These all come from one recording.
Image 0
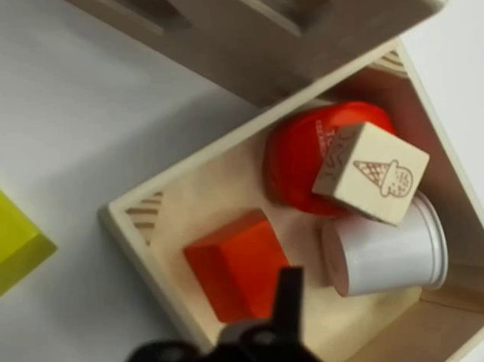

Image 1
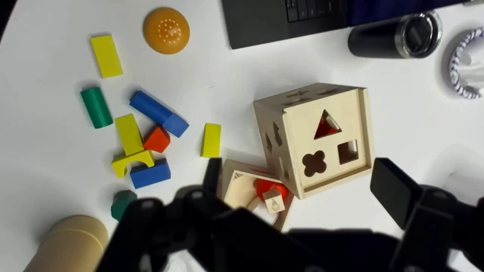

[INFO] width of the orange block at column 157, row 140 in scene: 4 cm.
